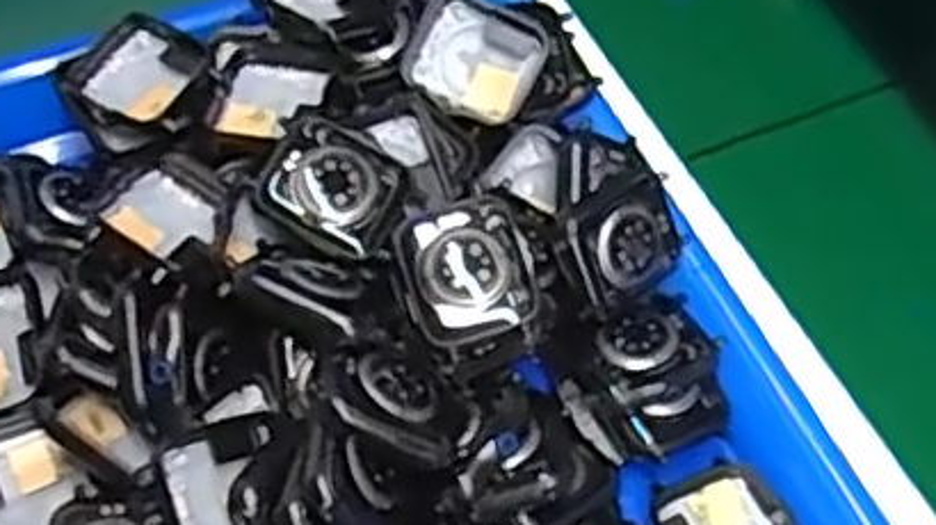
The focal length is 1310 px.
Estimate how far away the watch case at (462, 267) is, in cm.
37.6
